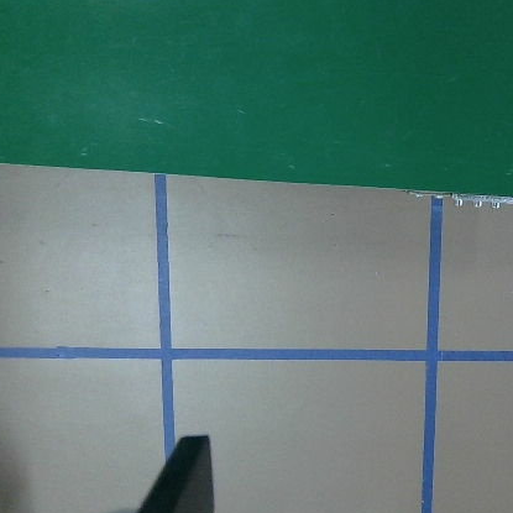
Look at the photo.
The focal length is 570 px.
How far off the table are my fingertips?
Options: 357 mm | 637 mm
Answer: 357 mm
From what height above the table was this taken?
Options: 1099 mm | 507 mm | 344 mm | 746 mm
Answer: 507 mm
